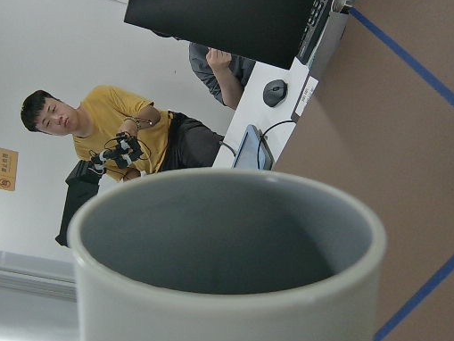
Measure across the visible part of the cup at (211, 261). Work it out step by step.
Actual span ≈ 7.2 cm
Edges: (75, 261), (380, 261)
Span in pixels = 380 - 75 = 305 px
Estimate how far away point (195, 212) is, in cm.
14.5
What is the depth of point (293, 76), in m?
1.088
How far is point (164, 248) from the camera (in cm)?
14.5
